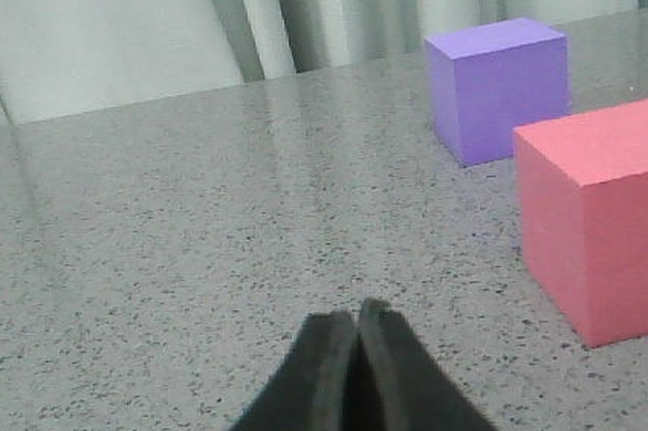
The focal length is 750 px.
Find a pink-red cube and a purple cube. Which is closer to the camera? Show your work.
Pink-red cube: pixel (642, 194), depth ≈ 22.6 cm
Purple cube: pixel (498, 75), depth ≈ 38.0 cm
Comparison: 22.6 < 38.0
Answer: pink-red cube
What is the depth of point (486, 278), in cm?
29.2
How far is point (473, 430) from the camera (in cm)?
7.7
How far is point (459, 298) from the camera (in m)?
0.282
